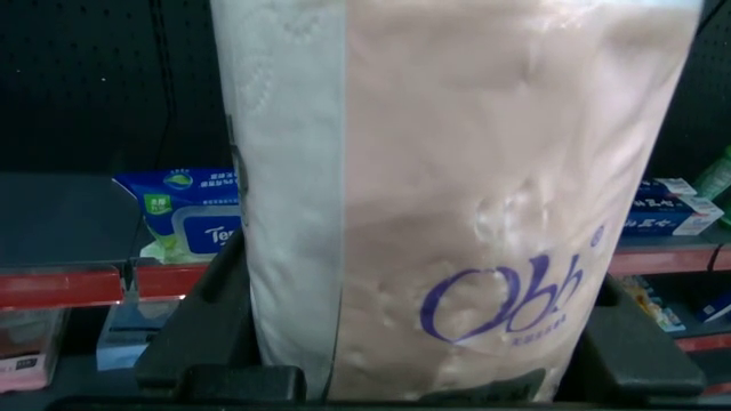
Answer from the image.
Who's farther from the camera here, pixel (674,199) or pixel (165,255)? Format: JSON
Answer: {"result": "pixel (674,199)"}
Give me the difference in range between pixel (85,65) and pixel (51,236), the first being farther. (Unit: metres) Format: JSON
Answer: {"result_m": 0.126}
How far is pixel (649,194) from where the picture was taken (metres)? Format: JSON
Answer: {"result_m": 0.595}
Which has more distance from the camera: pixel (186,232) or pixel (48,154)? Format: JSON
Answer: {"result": "pixel (48,154)"}
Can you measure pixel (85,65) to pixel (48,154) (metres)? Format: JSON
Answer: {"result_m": 0.140}
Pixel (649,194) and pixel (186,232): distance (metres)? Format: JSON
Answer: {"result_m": 0.667}
